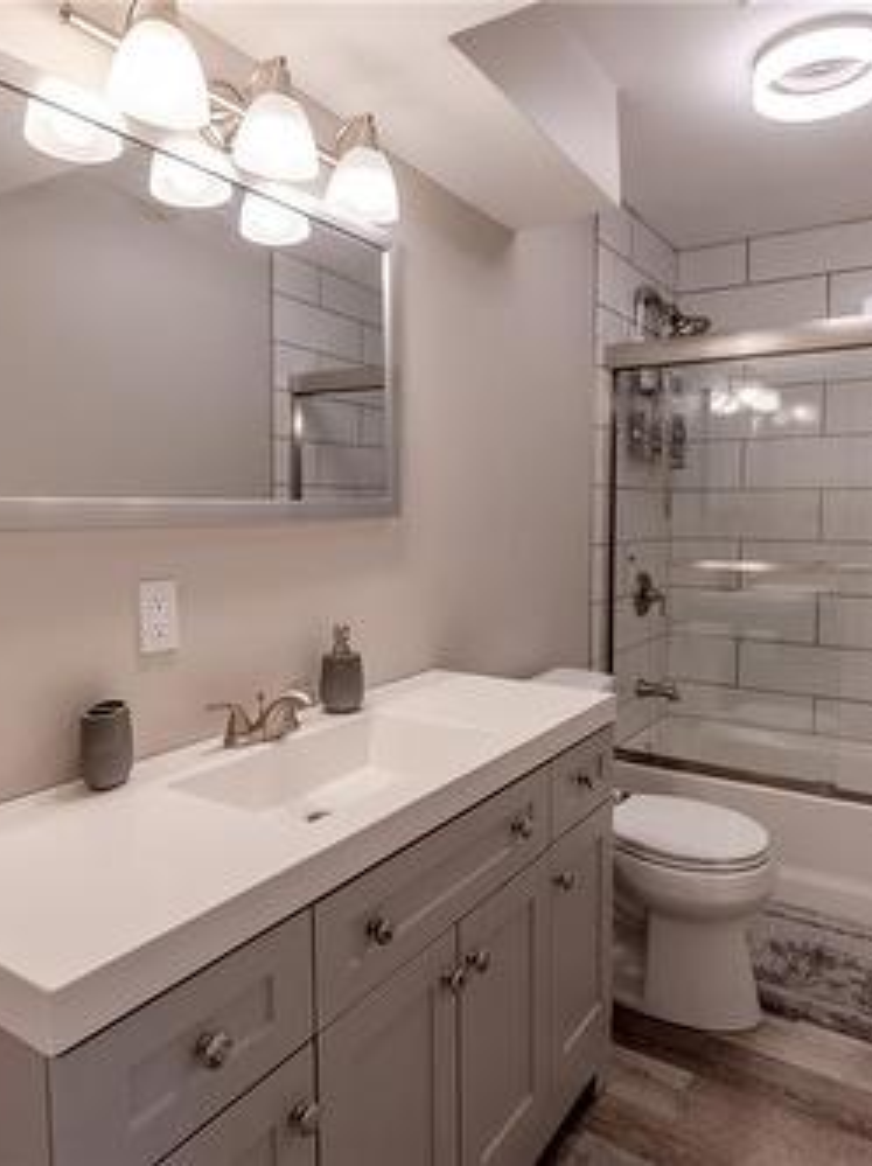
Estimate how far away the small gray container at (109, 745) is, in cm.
111.3
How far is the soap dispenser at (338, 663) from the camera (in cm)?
151.7
